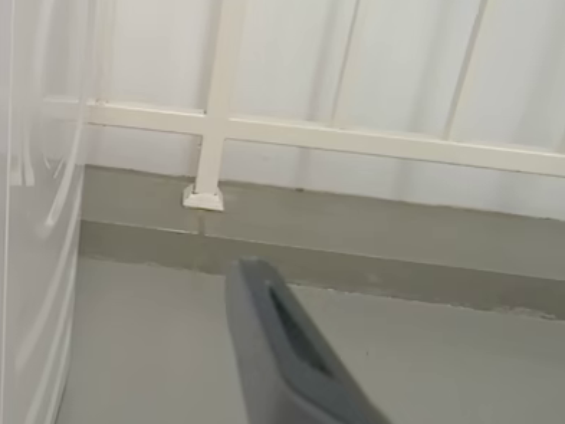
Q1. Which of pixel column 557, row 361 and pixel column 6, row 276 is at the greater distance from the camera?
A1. Pixel column 557, row 361 lies farther out.

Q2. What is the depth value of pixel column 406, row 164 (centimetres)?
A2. I'd estimate 156cm.

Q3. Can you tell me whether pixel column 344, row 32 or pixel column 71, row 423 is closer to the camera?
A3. Pretty sure it's pixel column 71, row 423.

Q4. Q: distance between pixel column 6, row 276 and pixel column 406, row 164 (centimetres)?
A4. I get 122cm.

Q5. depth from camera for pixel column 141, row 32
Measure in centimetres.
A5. The camera is 133cm from pixel column 141, row 32.

